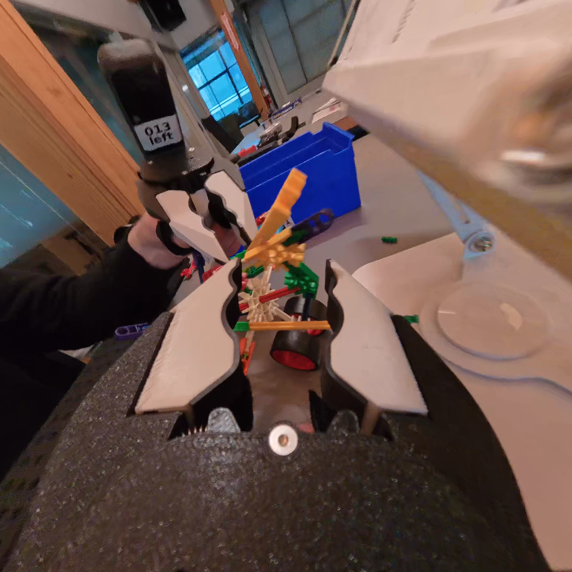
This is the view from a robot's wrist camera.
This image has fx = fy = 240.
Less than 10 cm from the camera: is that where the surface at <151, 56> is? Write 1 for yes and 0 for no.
0
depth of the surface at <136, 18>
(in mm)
3631 mm
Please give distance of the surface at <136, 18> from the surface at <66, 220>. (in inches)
154.6 in
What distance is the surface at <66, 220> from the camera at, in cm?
194.5 cm
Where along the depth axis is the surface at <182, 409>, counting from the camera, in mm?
61 mm
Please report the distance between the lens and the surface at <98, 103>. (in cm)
301.5 cm
